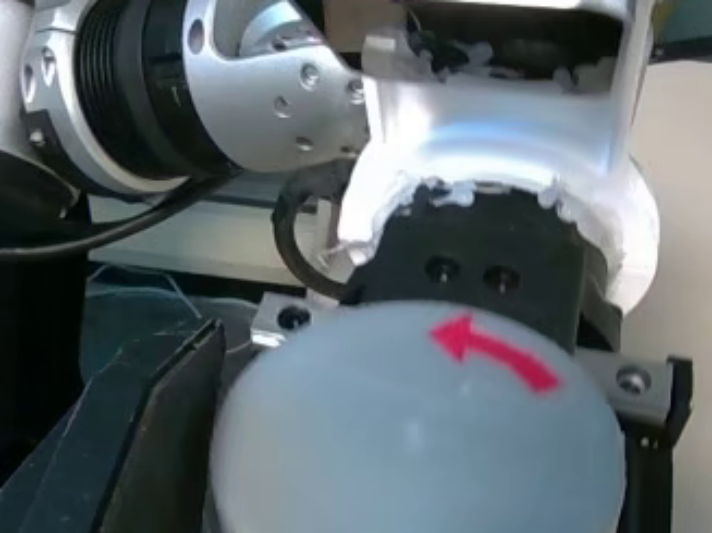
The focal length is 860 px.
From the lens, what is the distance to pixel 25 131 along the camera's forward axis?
0.273 meters

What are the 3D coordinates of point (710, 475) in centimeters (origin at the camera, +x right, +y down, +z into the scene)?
(15.3, 9.0, 35.5)

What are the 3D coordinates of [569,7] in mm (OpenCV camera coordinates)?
(34, -41, 135)

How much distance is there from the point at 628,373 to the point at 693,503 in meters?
0.225

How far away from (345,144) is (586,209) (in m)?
0.083

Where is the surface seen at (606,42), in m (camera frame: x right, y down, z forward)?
(0.043, -0.039, 0.146)

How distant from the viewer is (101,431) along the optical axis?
0.094 meters

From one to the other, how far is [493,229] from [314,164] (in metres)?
0.092

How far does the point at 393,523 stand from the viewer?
0.097 meters

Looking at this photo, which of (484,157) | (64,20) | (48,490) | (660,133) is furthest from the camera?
(660,133)

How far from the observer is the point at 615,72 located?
6.26 inches

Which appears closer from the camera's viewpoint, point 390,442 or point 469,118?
point 390,442

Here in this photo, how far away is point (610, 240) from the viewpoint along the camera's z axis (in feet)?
0.604

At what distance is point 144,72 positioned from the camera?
0.822 feet

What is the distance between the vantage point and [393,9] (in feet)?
0.485

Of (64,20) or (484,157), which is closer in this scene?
(484,157)

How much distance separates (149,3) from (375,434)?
18.6 centimetres

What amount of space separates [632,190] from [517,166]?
27 millimetres

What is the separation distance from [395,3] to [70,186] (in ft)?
0.579

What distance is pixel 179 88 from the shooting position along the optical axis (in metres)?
0.247

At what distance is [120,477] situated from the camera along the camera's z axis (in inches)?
3.47

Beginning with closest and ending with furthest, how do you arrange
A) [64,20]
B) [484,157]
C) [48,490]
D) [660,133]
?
[48,490] → [484,157] → [64,20] → [660,133]

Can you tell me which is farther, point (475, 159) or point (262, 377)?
point (475, 159)
